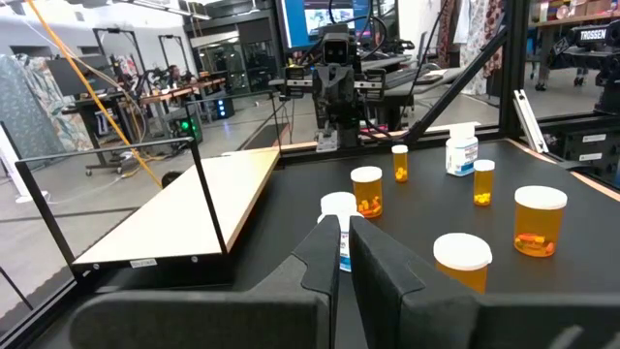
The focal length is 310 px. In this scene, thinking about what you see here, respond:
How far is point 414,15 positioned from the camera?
4.00 m

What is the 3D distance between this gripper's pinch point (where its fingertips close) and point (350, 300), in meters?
0.24

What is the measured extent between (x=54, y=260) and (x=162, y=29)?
3943 mm

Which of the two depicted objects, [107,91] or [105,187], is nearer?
[105,187]

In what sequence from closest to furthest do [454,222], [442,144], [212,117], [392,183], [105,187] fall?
[454,222], [392,183], [442,144], [105,187], [212,117]

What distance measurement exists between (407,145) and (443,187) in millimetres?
218

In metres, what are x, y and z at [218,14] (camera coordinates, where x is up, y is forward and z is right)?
(2.454, 4.674, -1.413)

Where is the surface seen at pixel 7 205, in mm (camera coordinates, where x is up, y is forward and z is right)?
(-305, 3493, -3430)

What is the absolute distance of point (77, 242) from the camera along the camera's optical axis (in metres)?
2.40

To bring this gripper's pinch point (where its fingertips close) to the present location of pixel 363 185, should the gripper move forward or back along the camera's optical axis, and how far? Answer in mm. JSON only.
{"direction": "forward", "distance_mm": 335}

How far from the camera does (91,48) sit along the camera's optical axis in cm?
434.3

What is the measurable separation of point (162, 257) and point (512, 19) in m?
0.75

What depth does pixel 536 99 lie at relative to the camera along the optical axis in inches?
161.51

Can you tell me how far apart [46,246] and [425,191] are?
9.882ft

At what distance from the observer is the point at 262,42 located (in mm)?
4829

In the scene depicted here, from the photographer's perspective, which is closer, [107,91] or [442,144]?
[442,144]

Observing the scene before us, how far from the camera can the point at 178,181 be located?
2.006 feet

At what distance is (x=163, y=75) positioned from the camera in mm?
4579

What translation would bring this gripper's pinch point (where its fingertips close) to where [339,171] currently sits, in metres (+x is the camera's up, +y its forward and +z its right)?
(0.033, 0.550, 0.046)

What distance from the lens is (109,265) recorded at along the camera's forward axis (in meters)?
0.37

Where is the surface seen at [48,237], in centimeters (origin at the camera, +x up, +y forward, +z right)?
(-49.9, 257.5, -218.8)

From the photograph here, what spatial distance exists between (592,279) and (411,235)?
18.1 centimetres

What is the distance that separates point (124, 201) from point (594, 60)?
3.49 m

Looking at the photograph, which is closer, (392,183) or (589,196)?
(589,196)

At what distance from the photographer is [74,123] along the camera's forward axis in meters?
4.29

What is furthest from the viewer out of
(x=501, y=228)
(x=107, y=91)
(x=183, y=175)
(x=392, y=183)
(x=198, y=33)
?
(x=198, y=33)

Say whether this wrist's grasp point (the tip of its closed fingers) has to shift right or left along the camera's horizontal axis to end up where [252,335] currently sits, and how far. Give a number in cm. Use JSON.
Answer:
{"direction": "left", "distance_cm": 1.7}
